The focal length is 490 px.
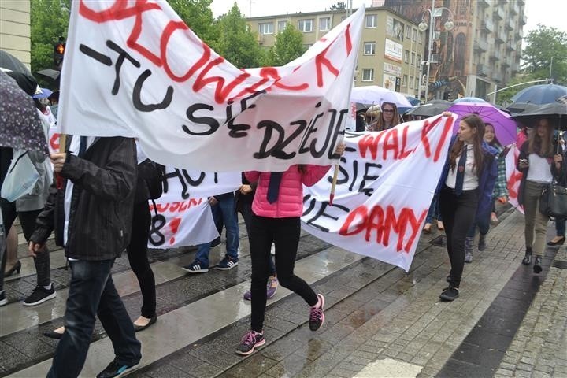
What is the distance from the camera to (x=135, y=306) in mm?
4535

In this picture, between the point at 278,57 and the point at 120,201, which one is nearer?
the point at 120,201

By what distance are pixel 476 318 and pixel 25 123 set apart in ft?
13.3

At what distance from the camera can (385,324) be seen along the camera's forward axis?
173 inches

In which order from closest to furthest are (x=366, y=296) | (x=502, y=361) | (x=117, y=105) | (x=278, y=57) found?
(x=117, y=105)
(x=502, y=361)
(x=366, y=296)
(x=278, y=57)

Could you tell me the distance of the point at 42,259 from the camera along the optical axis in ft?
14.5

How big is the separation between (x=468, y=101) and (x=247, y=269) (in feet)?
15.6

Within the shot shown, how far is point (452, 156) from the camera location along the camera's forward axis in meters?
5.31

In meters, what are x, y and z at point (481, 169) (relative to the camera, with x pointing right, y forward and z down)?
(2.07, 5.13, -0.20)

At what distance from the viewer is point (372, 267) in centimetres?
605

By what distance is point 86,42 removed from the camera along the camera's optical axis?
2.45 metres

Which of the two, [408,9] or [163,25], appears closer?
[163,25]

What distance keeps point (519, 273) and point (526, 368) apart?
2665 millimetres

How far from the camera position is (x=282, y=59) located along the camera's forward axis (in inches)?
1769

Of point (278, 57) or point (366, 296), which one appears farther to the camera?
point (278, 57)

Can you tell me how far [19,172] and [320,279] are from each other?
3.22 meters

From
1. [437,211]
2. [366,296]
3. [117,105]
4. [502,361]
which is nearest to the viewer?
[117,105]

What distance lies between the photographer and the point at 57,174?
2.62 meters

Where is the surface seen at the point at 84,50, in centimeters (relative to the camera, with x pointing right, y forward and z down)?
(-100, 245, -69)

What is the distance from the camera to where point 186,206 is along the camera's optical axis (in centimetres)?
561

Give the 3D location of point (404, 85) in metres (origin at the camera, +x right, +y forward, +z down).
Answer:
(14.71, 59.59, -12.60)

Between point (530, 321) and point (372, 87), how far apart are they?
7554 millimetres

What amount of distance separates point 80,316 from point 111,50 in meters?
1.48
